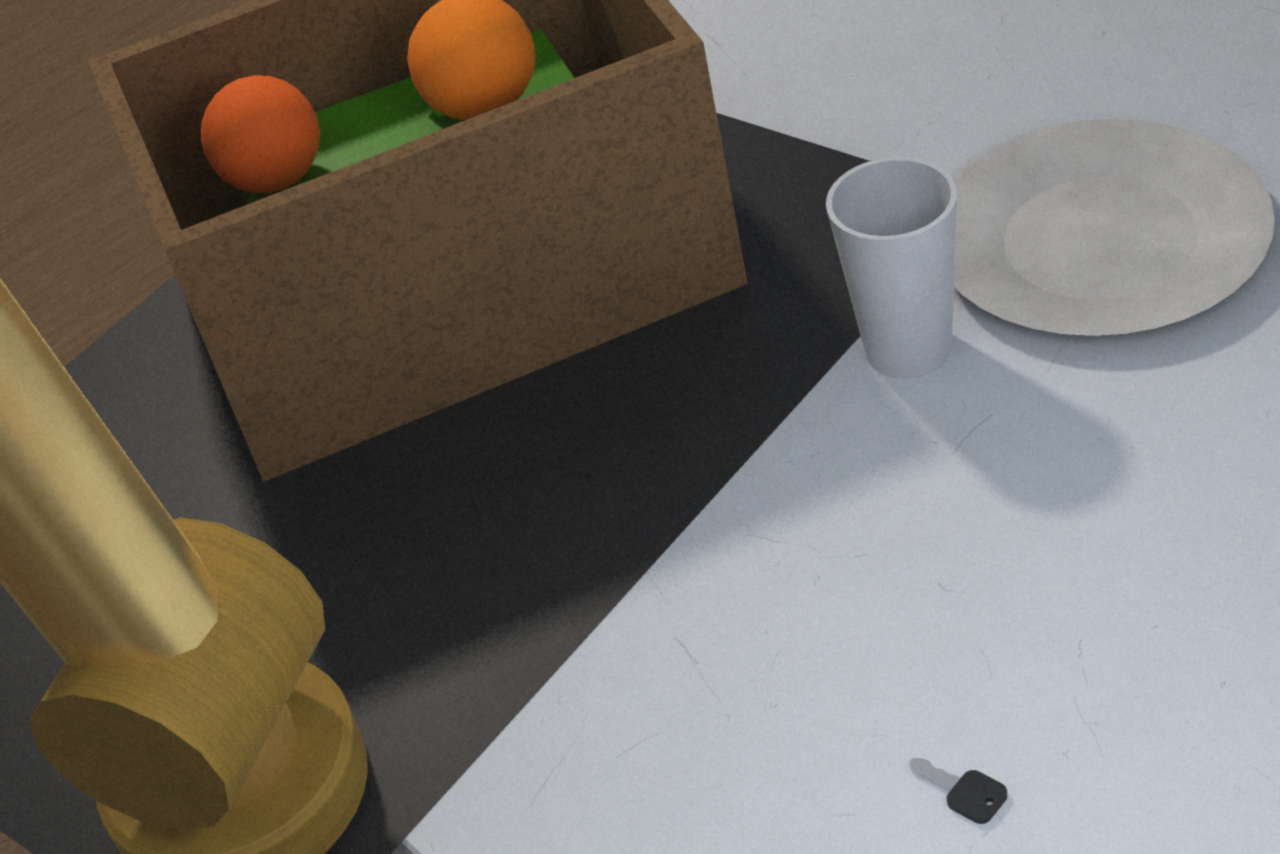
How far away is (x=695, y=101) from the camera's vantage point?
1154mm

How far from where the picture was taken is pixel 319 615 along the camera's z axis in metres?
1.00

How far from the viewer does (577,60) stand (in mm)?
1339

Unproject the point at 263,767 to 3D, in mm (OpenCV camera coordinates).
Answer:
(-174, 157, 990)

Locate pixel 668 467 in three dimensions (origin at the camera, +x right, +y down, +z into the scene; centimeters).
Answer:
(1.5, 2.2, 115.3)

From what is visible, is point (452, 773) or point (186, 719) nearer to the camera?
point (186, 719)

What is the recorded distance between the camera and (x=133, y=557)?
90.3 cm

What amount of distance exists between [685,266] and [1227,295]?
0.30 m

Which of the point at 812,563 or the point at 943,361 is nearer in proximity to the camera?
the point at 812,563

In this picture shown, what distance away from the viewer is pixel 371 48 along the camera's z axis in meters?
1.28

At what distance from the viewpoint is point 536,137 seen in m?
1.13

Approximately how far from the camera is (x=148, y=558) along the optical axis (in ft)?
2.99

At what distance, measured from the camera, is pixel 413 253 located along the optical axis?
1144 millimetres

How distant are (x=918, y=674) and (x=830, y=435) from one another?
0.562ft

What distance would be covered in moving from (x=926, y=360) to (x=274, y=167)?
373mm

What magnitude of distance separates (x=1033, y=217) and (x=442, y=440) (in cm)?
36.4

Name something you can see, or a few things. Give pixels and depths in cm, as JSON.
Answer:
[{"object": "cup", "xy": [901, 266], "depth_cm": 110.4}]

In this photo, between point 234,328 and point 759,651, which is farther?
point 234,328
